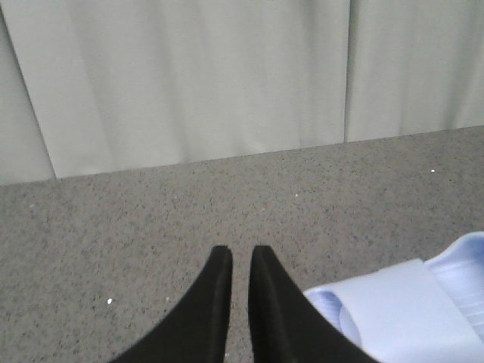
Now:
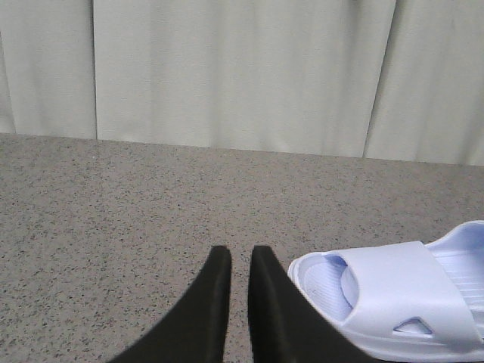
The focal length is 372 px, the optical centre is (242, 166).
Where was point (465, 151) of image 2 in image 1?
[450, 116]
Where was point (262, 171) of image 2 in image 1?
[239, 182]
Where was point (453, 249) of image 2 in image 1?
[456, 262]
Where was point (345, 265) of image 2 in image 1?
[341, 306]
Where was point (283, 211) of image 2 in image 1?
[268, 231]
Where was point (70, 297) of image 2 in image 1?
out of view
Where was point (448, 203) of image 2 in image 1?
[441, 184]
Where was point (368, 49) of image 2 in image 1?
[332, 29]
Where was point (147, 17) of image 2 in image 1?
[78, 39]
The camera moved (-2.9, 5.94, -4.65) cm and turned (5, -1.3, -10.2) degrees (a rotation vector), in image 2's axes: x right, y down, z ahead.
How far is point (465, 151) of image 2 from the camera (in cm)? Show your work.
Match in image 1: (450, 116)
Lens distortion: small
Without the rotation = (450, 116) rotated by (-5, 1.3, 10.2) degrees = (463, 187)
Parallax in y = 187 − 151 = 36 px
Pixels from centre = 187 − 166 = 21 px
Depth = (focal length × move down − pixels from centre × move ahead) / parallax = (372 × 5.94 − 21 × (-4.65)) / 36 = (2209.68 − (-97.65)) / 36 = 2307.33 / 36 = 64.1 cm
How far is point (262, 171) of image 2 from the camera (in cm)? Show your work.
Match in image 1: (239, 182)
Lens distortion: small
Without the rotation = (239, 182) rotated by (-5, 1.3, 10.2) degrees = (242, 215)
Parallax in y = 215 − 171 = 44 px
Pixels from centre = 215 − 166 = 49 px
Depth = (focal length × move down − pixels from centre × move ahead) / parallax = (372 × 5.94 − 49 × (-4.65)) / 44 = (2209.68 − (-227.85)) / 44 = 2437.53 / 44 = 55.4 cm
